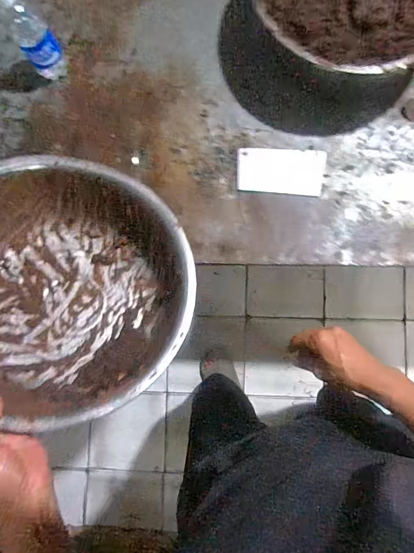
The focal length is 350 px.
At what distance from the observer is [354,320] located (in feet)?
4.28

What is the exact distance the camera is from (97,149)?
0.71 meters

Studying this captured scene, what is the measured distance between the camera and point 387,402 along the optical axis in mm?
408

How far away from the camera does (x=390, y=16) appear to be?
58.7 cm

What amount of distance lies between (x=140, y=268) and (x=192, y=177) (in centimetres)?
19.6

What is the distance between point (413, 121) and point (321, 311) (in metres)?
0.81

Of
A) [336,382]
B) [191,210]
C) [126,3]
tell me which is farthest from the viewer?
[126,3]

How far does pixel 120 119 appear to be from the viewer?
2.327 feet

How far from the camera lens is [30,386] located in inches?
20.61

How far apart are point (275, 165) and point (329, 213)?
13.3 cm

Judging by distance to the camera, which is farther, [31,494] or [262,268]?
[262,268]

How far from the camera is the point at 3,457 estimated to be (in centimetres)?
36.4

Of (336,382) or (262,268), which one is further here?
(262,268)

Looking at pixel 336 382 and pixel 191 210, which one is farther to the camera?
pixel 191 210

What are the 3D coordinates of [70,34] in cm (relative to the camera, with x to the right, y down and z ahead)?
(-26.3, -46.4, 72.1)

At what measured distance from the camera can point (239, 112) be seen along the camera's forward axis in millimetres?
675

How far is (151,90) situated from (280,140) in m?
0.26

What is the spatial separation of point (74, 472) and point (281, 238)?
1237mm

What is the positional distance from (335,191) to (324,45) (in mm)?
231

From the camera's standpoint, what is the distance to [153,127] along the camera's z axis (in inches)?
27.26

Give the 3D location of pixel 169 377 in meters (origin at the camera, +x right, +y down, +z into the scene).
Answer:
(-0.145, 0.395, 1.358)

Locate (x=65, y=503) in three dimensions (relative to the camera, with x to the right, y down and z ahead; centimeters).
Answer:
(-52.9, 84.9, 129.8)

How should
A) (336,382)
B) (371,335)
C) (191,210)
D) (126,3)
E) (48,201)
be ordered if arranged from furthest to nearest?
(371,335) → (126,3) → (191,210) → (48,201) → (336,382)
